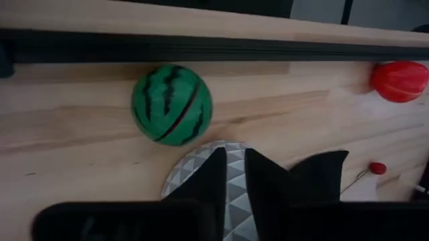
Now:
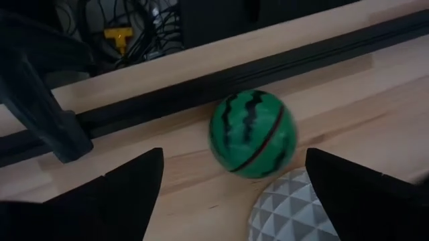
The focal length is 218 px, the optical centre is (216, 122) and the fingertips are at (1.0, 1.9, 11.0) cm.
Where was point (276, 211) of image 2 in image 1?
[196, 170]
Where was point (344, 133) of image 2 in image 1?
[255, 120]
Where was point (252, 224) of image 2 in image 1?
[171, 181]
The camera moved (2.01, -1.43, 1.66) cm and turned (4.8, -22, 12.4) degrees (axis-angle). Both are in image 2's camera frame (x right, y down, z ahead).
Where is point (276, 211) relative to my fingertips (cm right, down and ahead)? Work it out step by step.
In image 1: (196, 170)
Lens distortion: small
Corrected for the turn = (196, 170) rotated by (-4.8, 22, -12.4) degrees = (296, 186)
Parallax in y = 186 - 211 = -25 px
Pixels from centre = 186 - 122 = 64 px
Depth = (focal length * move down - pixels from centre * move ahead) / parallax = (218 * (-1.43) - 64 * 1.66) / (-25) = (-311.74 - 106.24) / (-25) = -417.98 / (-25) = 16.7 cm
Right of the camera = (x - centre x) * depth / focal length = (276 - 216) * 16.7 / 218 = 4.6 cm
Down from the camera = (y - centre y) * depth / focal length = (211 - 122) * 16.7 / 218 = 6.8 cm
Offset = (right, down, depth) - fingertips = (4.6, 6.8, 16.7) - (1.0, 1.9, 11.0) = (3.6, 4.9, 5.7) cm
If I closed now, would that point be between the fingertips? no
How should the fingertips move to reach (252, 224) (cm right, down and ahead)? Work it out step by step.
In image 1: (171, 181)
Lens distortion: small
Corrected for the turn = (171, 181) rotated by (-4.8, 22, -12.4) degrees = (271, 201)
Parallax in y = 201 - 224 = -23 px
Pixels from centre = 201 - 122 = 79 px
Depth = (focal length * move down - pixels from centre * move ahead) / parallax = (218 * (-1.43) - 79 * 1.66) / (-23) = (-311.74 - 131.14) / (-23) = -442.88 / (-23) = 19.3 cm
Right of the camera = (x - centre x) * depth / focal length = (252 - 216) * 19.3 / 218 = 3.2 cm
Down from the camera = (y - centre y) * depth / focal length = (224 - 122) * 19.3 / 218 = 9.0 cm
Offset = (right, down, depth) - fingertips = (3.2, 9.0, 19.3) - (1.0, 1.9, 11.0) = (2.2, 7.1, 8.3) cm
If I closed now, would that point be between the fingertips? no
